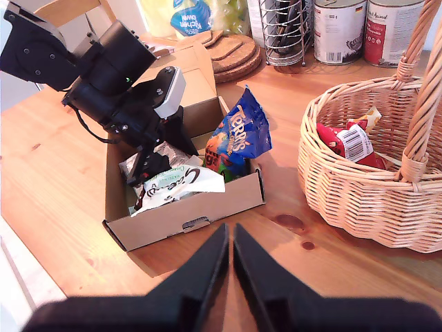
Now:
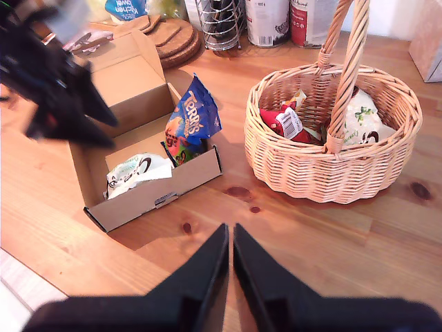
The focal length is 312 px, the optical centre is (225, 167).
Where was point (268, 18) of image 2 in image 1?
[340, 32]
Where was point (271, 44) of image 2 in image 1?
[339, 61]
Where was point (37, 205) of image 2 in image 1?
[73, 210]
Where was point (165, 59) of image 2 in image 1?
[222, 72]
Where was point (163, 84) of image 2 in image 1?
[213, 98]
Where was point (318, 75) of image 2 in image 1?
[397, 89]
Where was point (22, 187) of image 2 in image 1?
[63, 190]
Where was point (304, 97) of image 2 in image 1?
[379, 116]
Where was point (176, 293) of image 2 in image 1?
on the gripper
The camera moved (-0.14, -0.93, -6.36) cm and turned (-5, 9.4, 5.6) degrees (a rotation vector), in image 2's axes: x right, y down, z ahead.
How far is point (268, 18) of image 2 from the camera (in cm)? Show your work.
Same point in image 1: (340, 32)
Lens distortion: small
Corrected for the turn = (340, 32) rotated by (5, -9.4, -5.6) degrees = (274, -3)
Disparity in y = -3 - 18 = -21 px
Pixels from centre = -3 - 167 = -170 px
Depth = (focal length * move down - pixels from centre * move ahead) / disparity = (312 * (-0.93) - (-170) * (-6.36)) / (-21) = (-290.16 - 1081.2) / (-21) = -1371.36 / (-21) = 65.3 cm
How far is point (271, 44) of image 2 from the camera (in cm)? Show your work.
Same point in image 1: (339, 61)
Lens distortion: small
Corrected for the turn = (339, 61) rotated by (5, -9.4, -5.6) degrees = (275, 27)
Disparity in y = 27 - 44 = -17 px
Pixels from centre = 27 - 167 = -140 px
Depth = (focal length * move down - pixels from centre * move ahead) / disparity = (312 * (-0.93) - (-140) * (-6.36)) / (-17) = (-290.16 - 890.4) / (-17) = -1180.56 / (-17) = 69.4 cm
